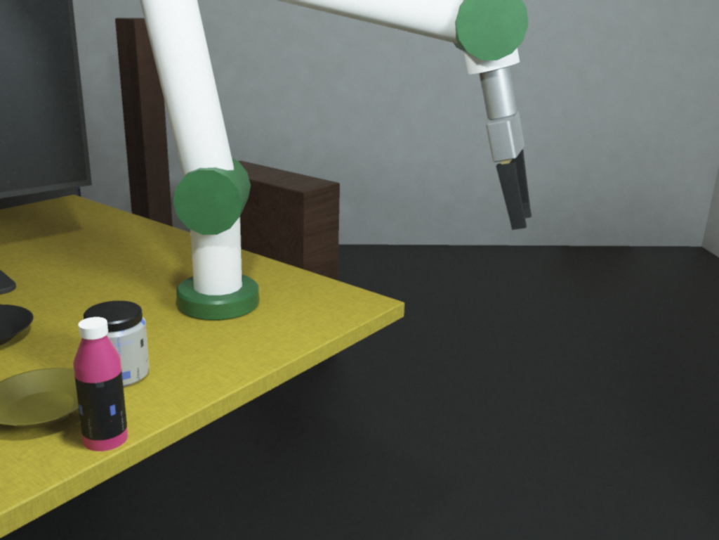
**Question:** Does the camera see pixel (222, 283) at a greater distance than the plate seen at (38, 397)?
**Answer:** Yes

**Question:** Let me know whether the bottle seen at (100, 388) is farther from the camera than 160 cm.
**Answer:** No

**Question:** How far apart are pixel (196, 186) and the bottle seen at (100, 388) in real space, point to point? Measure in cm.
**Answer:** 40.0

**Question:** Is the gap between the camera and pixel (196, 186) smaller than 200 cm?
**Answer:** Yes

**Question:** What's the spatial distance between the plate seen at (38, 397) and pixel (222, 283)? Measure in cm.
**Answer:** 35.0

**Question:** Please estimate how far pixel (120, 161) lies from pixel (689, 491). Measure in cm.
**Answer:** 301.4

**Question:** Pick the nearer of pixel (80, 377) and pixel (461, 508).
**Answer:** pixel (80, 377)

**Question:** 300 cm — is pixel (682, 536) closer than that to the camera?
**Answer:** Yes

